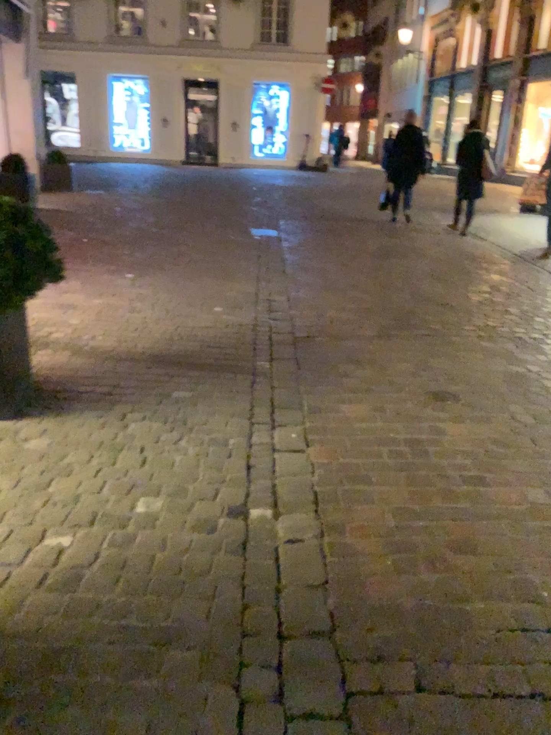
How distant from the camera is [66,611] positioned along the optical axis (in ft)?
5.61

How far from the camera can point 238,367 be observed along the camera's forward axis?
3545mm

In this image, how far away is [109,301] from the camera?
4582 millimetres

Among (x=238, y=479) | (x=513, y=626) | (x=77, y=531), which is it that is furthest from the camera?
(x=238, y=479)

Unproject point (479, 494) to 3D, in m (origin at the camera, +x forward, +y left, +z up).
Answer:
(2.36, -0.79, -0.52)

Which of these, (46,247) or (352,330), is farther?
(352,330)

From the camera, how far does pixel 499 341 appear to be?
4059mm

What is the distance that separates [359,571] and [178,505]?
0.70m

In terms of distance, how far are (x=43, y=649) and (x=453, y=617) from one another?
1116mm

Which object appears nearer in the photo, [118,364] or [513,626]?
[513,626]

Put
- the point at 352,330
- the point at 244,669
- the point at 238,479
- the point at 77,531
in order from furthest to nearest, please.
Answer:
1. the point at 352,330
2. the point at 238,479
3. the point at 77,531
4. the point at 244,669

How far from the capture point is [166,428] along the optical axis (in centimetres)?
280

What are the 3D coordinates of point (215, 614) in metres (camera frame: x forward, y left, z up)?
(1.74, 0.17, -0.72)

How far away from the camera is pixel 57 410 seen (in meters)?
2.88

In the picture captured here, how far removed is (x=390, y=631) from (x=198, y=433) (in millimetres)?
1331

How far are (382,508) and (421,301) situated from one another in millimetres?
2985

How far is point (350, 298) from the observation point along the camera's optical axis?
4984 mm

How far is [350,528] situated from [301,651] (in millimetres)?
573

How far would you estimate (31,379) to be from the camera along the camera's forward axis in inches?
125

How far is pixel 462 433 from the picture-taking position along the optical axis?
282 centimetres

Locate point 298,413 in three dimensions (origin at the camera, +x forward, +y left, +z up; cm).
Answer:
(300, -12, -26)

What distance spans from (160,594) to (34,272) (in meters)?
1.55
